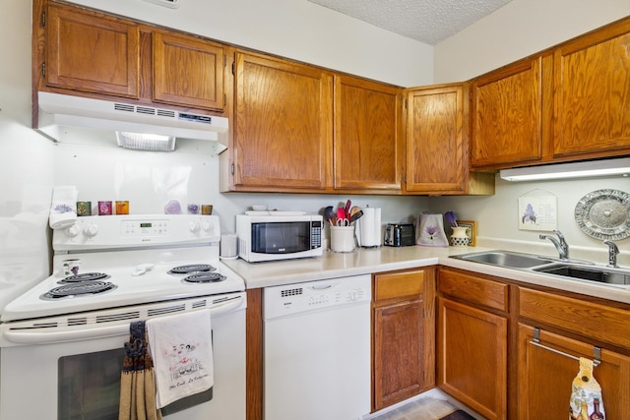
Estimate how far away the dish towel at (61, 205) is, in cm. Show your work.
Endpoints: (64, 185), (62, 229)
Actual size ≈ 20.7 cm
Apparent size = √((64 - 62)² + (229 - 185)²) = 44 px
Focal length ≈ 290 px
Depth = focal length · actual size / apparent size = 290 · 20.7 / 44 = 136.4 cm
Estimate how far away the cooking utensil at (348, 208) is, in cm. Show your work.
Endpoints: (348, 199), (346, 218)
Actual size ≈ 14.2 cm
Apparent size = √((348 - 346)² + (218 - 199)²) = 19 px
Depth = focal length · actual size / apparent size = 290 · 14.2 / 19 = 216.7 cm
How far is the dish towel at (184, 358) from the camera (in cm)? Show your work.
Endpoints: (176, 314), (176, 401)
Actual size ≈ 31.9 cm
Apparent size = 401 - 314 = 87 px
Depth = focal length · actual size / apparent size = 290 · 31.9 / 87 = 106.3 cm
